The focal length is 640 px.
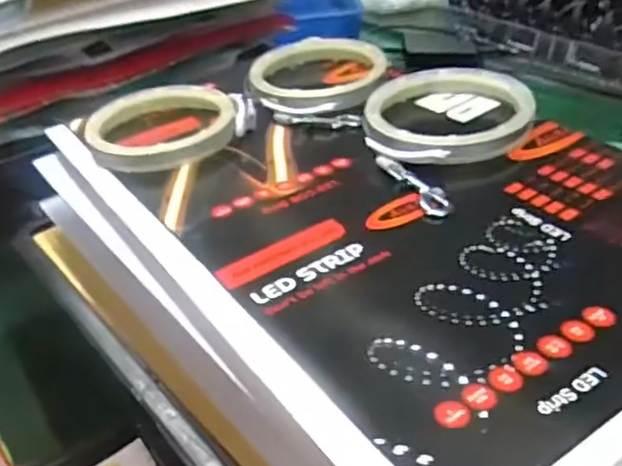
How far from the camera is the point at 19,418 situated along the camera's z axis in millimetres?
1421

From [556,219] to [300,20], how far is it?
80.8cm

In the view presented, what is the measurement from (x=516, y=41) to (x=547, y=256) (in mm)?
785

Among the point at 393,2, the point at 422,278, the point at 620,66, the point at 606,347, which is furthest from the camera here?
the point at 393,2

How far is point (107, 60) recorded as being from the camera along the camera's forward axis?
0.785 metres

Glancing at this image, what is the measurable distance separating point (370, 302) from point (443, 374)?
6.1 cm

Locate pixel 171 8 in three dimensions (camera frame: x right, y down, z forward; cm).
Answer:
(-17.4, -28.0, 79.3)

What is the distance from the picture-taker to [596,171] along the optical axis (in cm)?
43.6

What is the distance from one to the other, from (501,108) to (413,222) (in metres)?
0.169

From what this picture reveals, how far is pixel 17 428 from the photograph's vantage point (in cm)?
139.8

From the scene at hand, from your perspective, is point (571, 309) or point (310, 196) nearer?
point (571, 309)

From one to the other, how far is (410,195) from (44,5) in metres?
0.499

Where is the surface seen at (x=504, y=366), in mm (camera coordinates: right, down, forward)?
(91, 63, 311)

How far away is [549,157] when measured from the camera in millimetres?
459

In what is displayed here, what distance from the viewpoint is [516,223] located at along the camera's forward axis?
15.77 inches

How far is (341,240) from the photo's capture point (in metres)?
0.401

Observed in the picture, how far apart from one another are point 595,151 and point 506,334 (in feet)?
0.634

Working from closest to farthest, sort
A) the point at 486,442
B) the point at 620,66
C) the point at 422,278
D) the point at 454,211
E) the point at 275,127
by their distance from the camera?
1. the point at 486,442
2. the point at 422,278
3. the point at 454,211
4. the point at 275,127
5. the point at 620,66

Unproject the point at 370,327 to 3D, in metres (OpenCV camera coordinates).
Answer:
(0.030, 0.049, 0.335)

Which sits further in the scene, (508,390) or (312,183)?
(312,183)

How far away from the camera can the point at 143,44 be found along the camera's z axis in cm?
80.4

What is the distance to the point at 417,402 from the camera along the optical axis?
296 millimetres

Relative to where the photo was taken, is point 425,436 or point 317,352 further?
point 317,352
